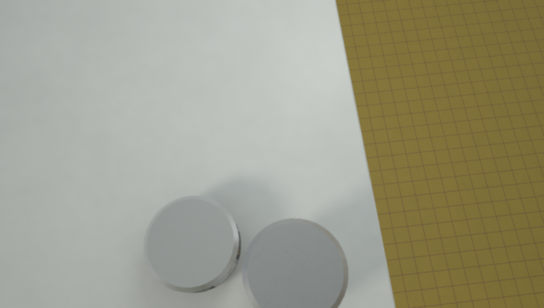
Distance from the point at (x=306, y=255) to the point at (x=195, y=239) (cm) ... 12.0
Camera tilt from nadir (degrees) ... 19
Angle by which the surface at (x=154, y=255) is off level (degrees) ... 0
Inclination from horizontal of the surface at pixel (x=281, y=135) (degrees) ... 0
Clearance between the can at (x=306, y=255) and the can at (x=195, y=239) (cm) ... 1.4
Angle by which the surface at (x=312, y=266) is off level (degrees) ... 0
